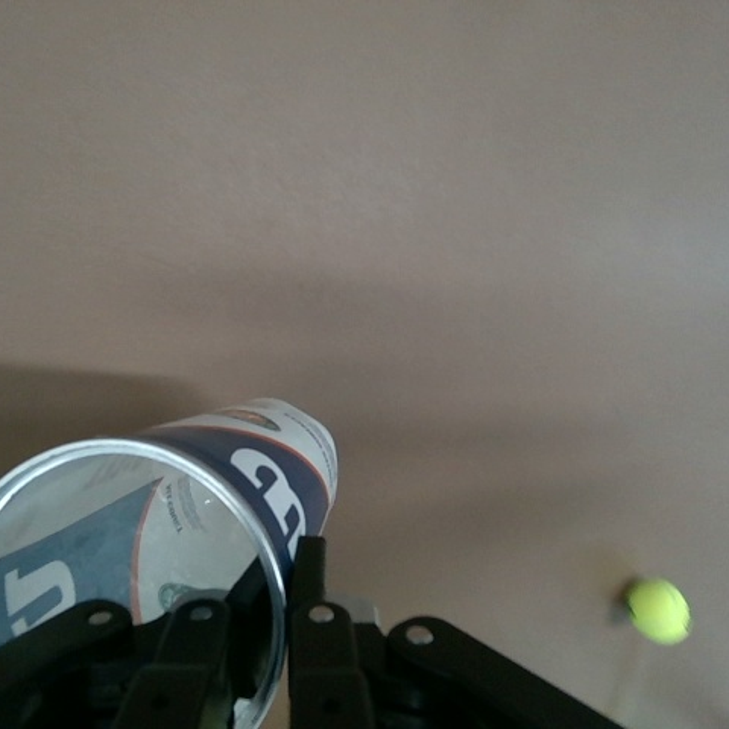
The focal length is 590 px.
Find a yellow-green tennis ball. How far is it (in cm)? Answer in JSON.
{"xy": [658, 606], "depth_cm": 67.8}
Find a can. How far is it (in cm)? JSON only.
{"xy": [151, 517], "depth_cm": 21.1}
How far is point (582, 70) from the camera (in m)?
0.471
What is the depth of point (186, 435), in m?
0.156
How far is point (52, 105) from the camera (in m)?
0.302
